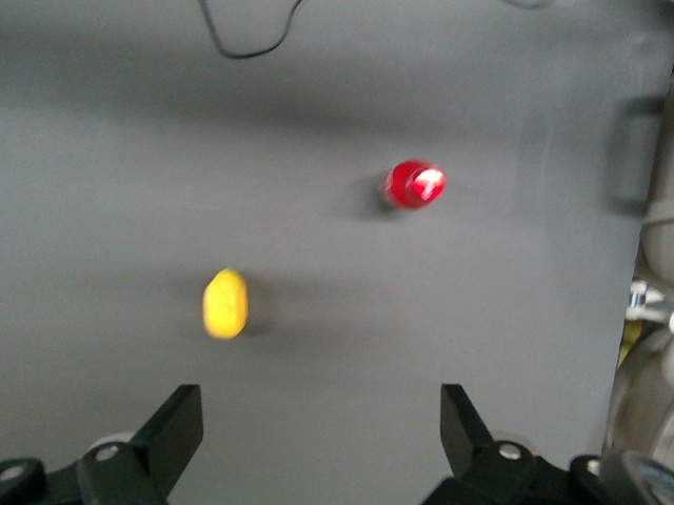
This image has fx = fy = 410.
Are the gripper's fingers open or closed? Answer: The gripper's fingers are wide apart, so it is open.
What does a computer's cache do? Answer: A cache keeps recently or often used data close at hand so it can be fetched faster.
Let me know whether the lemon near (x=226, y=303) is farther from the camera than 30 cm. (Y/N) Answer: Y
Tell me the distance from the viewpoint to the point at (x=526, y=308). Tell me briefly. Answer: Roughly 54.9 cm from the viewpoint.
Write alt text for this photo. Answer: A small yellow object and a shiny red object sit apart on a plain grey surface, with black gripper fingers at the bottom edge.
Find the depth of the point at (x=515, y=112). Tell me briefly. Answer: Looks like 51.1 cm.
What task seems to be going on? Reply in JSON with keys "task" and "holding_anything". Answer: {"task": "probably picking up small objects from a grey surface", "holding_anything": false}
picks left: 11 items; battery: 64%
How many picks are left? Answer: 11 items
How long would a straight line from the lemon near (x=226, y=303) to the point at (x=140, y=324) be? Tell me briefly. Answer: Roughly 14.5 cm.
